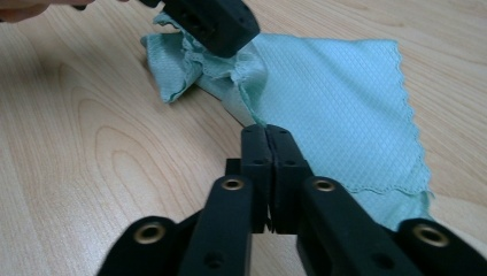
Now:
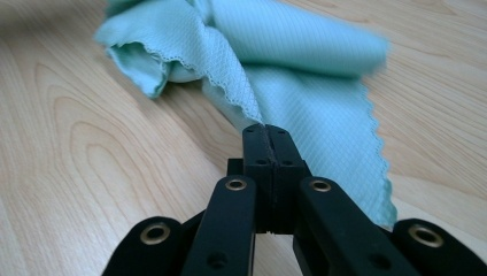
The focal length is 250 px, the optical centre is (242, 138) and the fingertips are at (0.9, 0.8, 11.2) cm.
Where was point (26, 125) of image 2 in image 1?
[51, 128]
